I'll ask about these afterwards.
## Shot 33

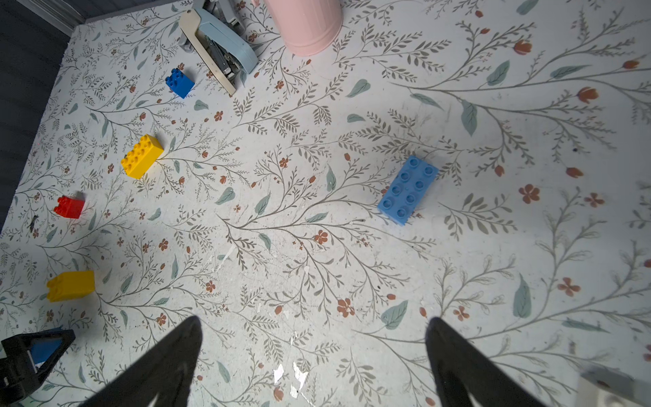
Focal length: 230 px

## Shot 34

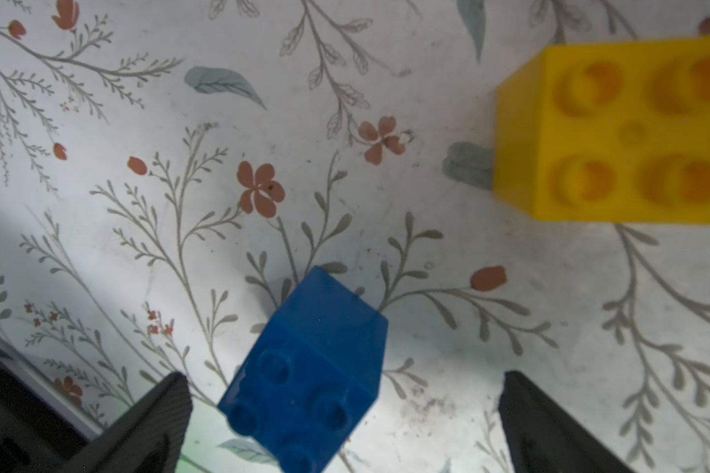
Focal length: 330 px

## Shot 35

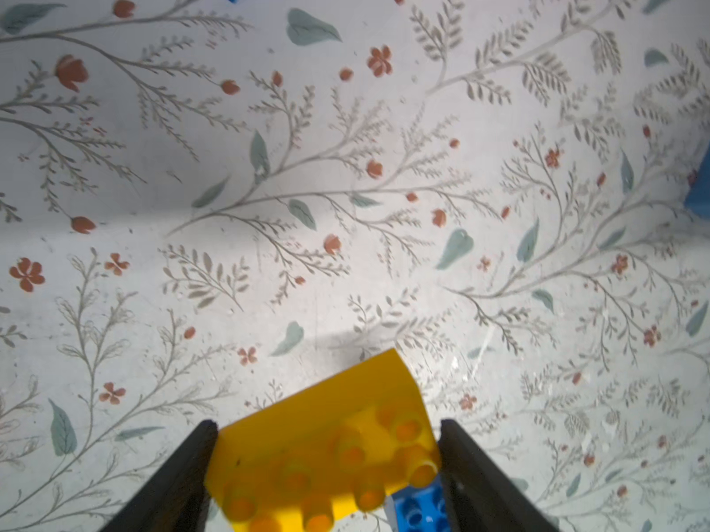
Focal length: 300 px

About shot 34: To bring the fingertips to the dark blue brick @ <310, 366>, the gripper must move 8 mm left, 17 mm up and 7 mm back.
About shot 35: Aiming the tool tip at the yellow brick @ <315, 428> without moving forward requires 3 mm left and 13 mm up.
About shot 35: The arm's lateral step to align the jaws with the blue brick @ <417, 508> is 44 mm right.
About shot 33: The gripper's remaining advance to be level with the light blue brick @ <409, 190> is 153 mm.
